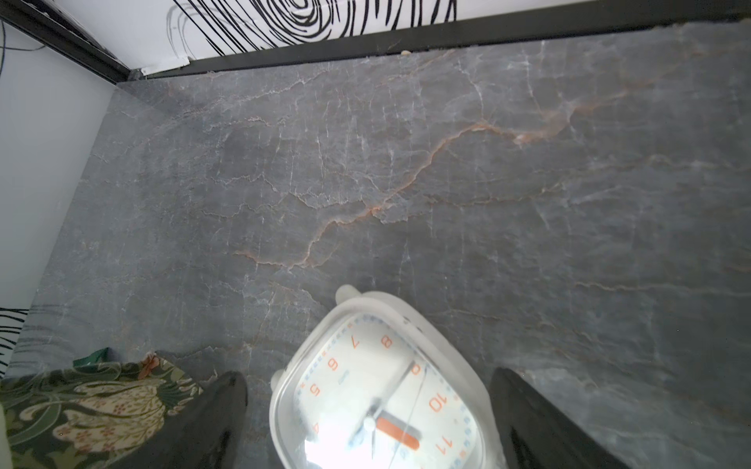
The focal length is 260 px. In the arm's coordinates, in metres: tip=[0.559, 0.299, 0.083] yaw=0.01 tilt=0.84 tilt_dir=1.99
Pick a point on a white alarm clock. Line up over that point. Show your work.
White alarm clock: at (377, 397)
Where the gripper would land: (393, 370)
Error right in the picture ~ -0.009 m
Error up in the picture ~ -0.012 m
Picture right, in the arm's axes = (cos(yaw), sin(yaw)) = (cos(0.01), sin(0.01)) = (1.000, 0.010)
Picture up, in the arm's axes = (-sin(yaw), cos(yaw)) = (-0.010, 1.000)
Move = error right * picture right + error up * picture up = -0.009 * (1.000, 0.010) + (-0.012) * (-0.010, 1.000) = (-0.009, -0.012) m
Goal = tip + move = (0.559, 0.299) + (-0.009, -0.012) = (0.550, 0.287) m
Length of the move = sqrt((-0.009)**2 + (-0.012)**2) = 0.015 m
Already lined up (within 0.02 m)? 0.015 < 0.02, so yes
